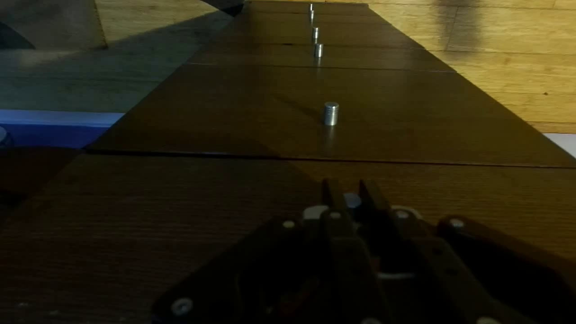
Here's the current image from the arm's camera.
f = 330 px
Input: Give me the depth of the point at x=434, y=77.
Output: 39.4 centimetres.
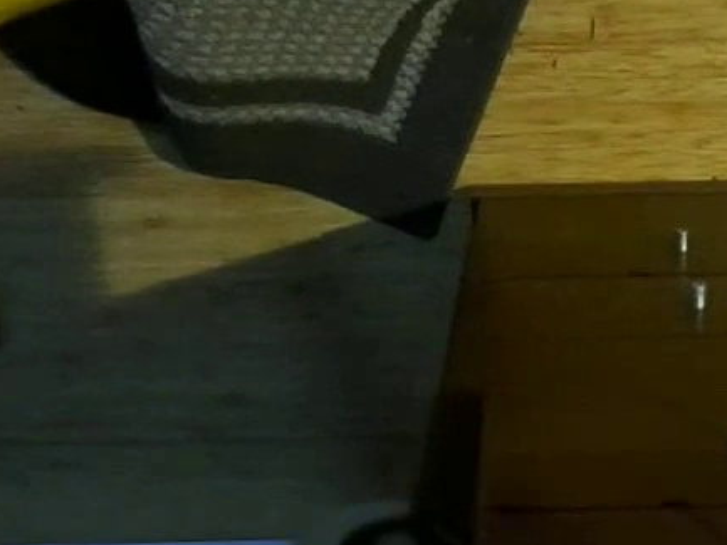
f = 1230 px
Input: Give me the depth of the point at x=440, y=118.
Output: 120.7 centimetres.
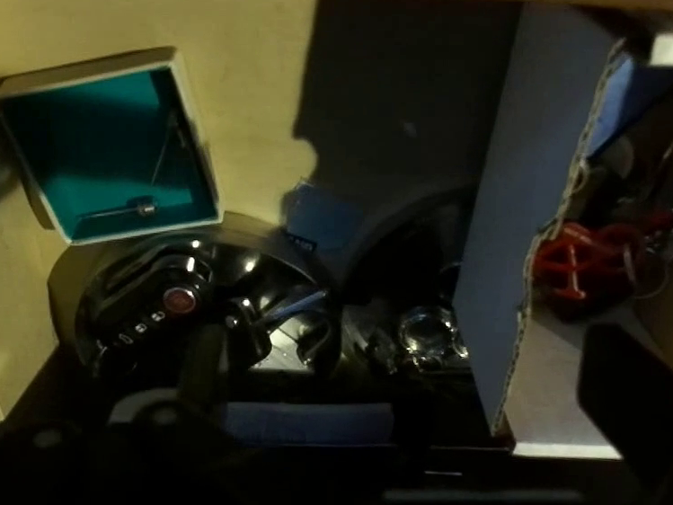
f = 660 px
Input: Give me the depth of the key fob located at x=160, y=304.
Output: 29.0 centimetres.
